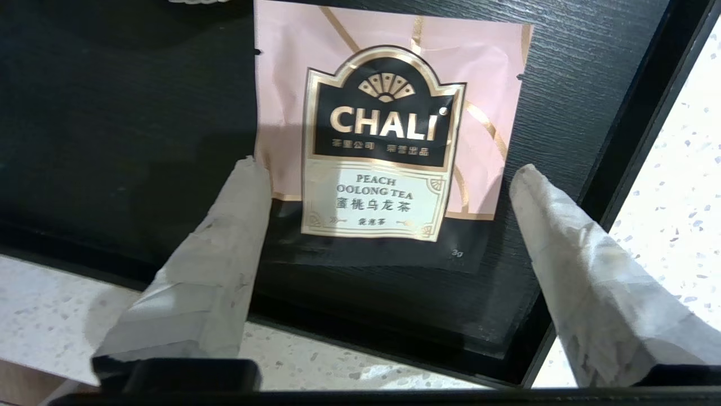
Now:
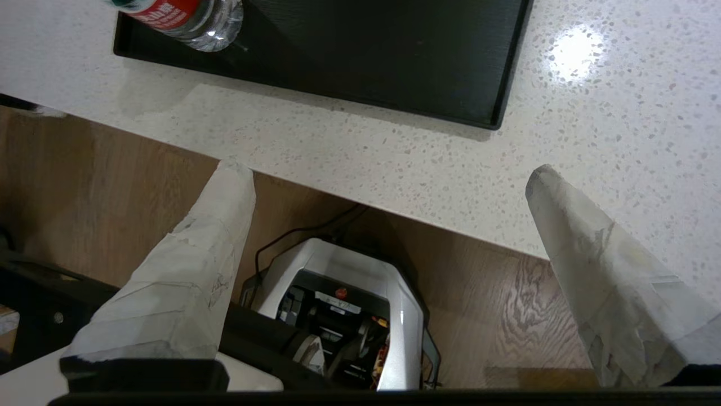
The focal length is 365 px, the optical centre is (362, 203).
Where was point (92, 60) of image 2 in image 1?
out of view
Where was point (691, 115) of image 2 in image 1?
out of view
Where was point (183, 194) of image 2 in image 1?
hidden
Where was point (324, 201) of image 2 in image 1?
hidden
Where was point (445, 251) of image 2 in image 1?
hidden
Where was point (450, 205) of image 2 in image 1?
out of view
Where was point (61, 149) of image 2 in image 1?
out of view
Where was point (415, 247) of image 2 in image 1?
hidden
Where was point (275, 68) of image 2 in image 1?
[76, 217]
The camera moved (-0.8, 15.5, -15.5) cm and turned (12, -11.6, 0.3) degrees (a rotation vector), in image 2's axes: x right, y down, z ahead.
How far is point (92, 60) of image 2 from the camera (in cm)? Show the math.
Match in image 1: out of view, so can't triangulate
Estimated depth ~ 36.8 cm
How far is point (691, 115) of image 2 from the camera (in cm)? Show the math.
Match in image 1: out of view, so can't triangulate
Estimated depth ~ 24.7 cm
